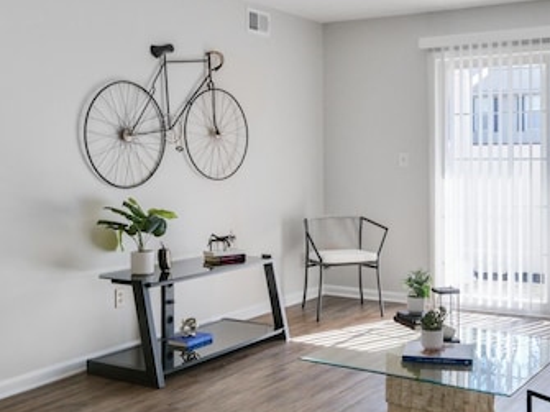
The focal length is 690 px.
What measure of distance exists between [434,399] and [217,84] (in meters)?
3.05

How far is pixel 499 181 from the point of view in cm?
520

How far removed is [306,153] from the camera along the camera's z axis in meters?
6.00

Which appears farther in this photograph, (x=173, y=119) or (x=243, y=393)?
(x=173, y=119)

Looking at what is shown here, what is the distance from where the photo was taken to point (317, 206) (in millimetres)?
6149

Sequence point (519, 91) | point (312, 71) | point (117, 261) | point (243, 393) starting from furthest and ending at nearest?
point (312, 71) → point (519, 91) → point (117, 261) → point (243, 393)

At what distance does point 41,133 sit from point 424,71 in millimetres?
3105

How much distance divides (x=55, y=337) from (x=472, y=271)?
124 inches

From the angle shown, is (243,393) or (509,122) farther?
(509,122)

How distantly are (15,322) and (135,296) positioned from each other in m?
0.63

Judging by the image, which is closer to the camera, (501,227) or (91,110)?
(91,110)

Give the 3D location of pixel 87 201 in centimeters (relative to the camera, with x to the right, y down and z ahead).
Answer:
(-107, -3, 414)

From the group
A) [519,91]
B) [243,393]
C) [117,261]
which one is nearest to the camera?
[243,393]

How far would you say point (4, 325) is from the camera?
3.73 m

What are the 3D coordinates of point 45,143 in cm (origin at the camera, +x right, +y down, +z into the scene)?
(-124, -34, 391)

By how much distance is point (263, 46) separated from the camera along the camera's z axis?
548 cm

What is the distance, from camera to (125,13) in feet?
14.4

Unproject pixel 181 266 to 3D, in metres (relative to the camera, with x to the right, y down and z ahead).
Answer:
(-0.56, 0.37, 4.30)

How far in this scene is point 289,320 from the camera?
5245mm

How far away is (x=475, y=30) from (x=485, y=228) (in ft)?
5.21

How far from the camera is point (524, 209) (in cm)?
511

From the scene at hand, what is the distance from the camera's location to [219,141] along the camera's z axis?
5.09 metres

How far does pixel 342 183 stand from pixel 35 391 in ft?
10.5
